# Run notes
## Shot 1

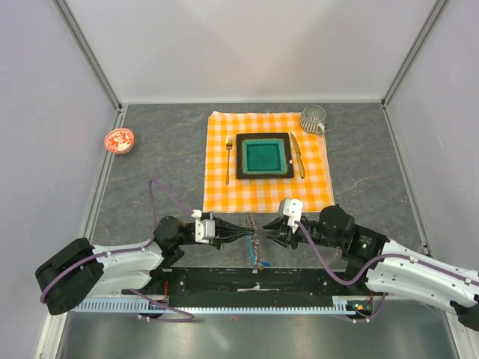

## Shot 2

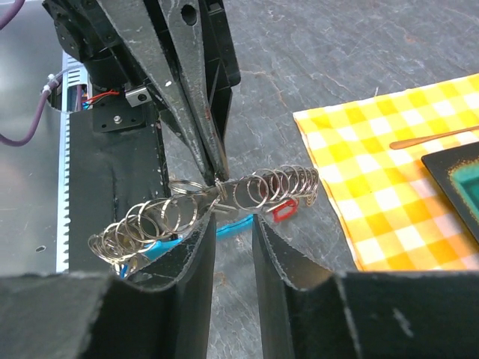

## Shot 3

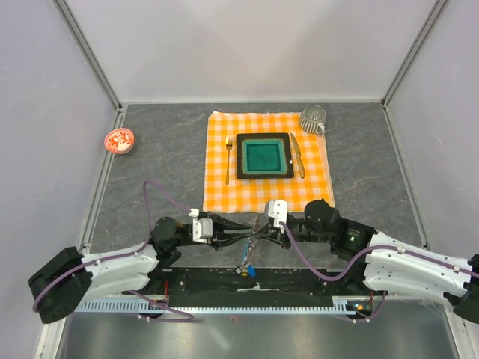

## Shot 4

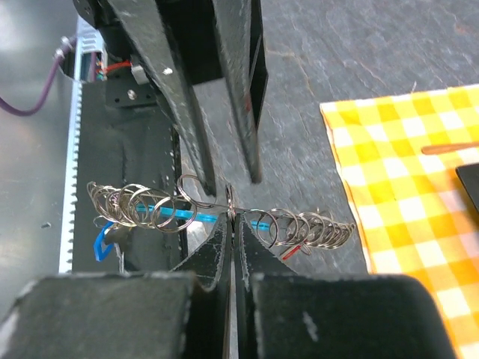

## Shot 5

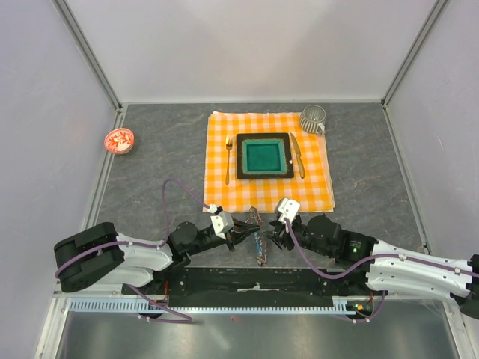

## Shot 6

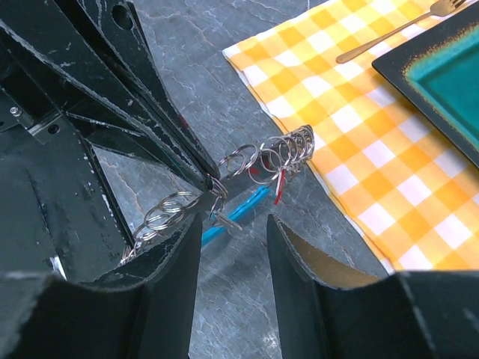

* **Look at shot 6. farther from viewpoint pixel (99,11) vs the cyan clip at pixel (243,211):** The cyan clip at pixel (243,211).
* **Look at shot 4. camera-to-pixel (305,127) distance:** 37.3 cm.
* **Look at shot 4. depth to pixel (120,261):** 30.3 cm.
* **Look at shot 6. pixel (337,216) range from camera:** 28.5 cm.
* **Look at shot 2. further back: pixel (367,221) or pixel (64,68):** Pixel (64,68).
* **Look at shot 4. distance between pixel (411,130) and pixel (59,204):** 43.3 cm.
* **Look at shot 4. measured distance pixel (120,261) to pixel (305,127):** 26.6 cm.
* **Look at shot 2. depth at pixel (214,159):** 14.6 cm.
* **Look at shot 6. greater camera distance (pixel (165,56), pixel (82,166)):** Pixel (165,56).
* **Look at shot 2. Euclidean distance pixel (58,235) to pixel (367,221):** 35.6 cm.
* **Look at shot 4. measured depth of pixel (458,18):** 45.0 cm.
